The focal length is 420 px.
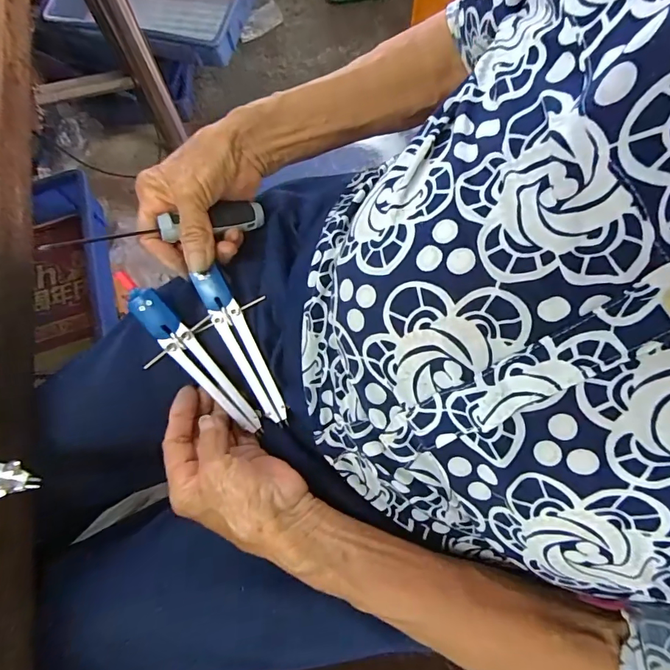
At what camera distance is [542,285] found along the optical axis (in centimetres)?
15.7

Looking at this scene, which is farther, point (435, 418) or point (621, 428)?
point (435, 418)

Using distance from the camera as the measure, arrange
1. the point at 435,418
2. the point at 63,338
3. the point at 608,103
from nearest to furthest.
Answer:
the point at 608,103
the point at 435,418
the point at 63,338

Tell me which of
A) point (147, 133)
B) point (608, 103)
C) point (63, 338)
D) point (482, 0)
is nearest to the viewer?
point (608, 103)

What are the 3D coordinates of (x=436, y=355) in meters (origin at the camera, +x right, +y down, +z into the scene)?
(0.044, 0.009, 0.183)

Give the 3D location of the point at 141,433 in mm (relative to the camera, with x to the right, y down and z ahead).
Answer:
(-137, 70, 295)

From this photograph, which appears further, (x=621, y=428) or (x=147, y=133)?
(x=147, y=133)

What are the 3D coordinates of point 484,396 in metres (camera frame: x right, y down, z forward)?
(0.063, 0.026, 0.177)

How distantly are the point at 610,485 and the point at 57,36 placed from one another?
1415 millimetres

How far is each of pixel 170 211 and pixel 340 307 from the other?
0.168 meters

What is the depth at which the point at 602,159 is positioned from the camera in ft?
0.432

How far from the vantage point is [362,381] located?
0.219 m

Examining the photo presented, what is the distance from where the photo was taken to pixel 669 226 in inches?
4.78

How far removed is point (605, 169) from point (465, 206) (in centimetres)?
4.9

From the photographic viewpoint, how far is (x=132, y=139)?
1.253 metres

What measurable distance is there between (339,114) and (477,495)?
0.878 feet

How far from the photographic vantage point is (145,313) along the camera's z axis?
29.3 centimetres

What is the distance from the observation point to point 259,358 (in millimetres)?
309

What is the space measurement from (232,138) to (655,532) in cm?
31.1

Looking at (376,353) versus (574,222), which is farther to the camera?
(376,353)

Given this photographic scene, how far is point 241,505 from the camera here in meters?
0.239

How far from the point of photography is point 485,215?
0.167 meters

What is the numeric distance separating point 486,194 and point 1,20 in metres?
0.480
